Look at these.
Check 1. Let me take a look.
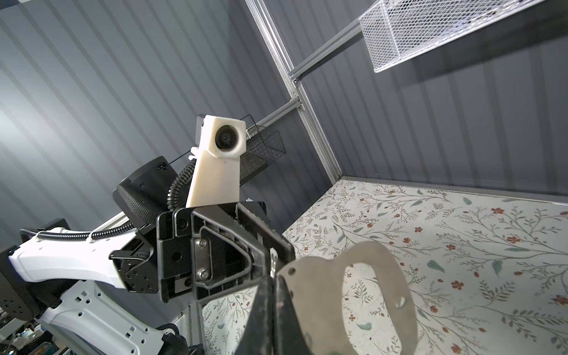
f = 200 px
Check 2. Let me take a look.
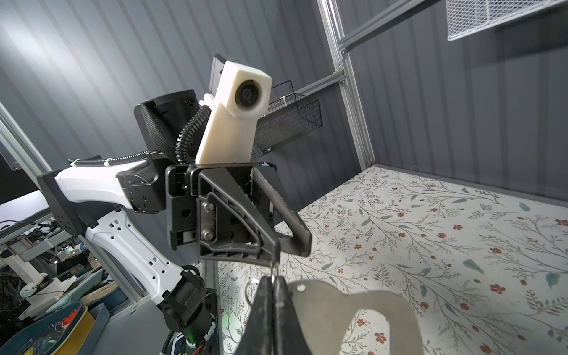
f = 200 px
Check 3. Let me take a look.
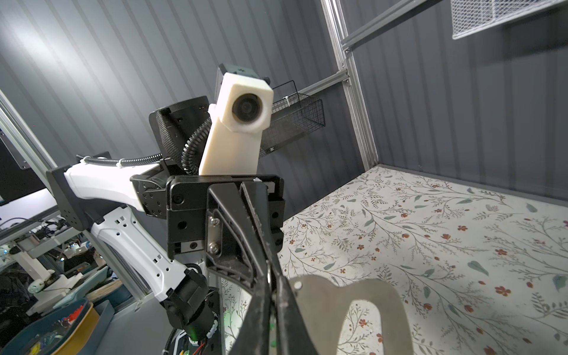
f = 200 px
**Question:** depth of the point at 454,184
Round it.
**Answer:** That's 55 cm.

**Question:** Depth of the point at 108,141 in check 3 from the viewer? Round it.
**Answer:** About 61 cm from the camera.

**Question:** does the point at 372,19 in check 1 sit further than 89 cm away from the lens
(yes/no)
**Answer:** No.

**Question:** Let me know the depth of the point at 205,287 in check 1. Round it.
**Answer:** The depth is 14 cm.

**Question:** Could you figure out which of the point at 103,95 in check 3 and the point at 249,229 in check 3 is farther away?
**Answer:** The point at 103,95 in check 3, it's more distant.

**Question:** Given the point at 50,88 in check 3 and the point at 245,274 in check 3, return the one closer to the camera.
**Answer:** The closer one is the point at 245,274 in check 3.

